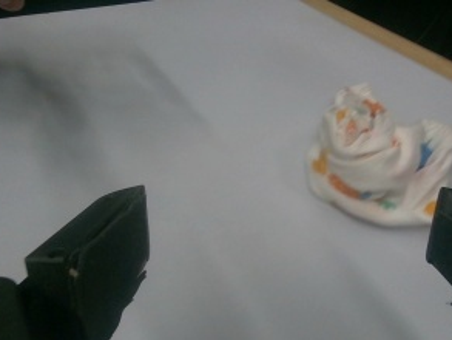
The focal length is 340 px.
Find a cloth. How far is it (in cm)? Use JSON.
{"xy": [380, 163], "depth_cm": 22.6}
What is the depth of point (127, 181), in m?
0.256
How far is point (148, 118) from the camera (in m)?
0.313
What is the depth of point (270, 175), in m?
0.272
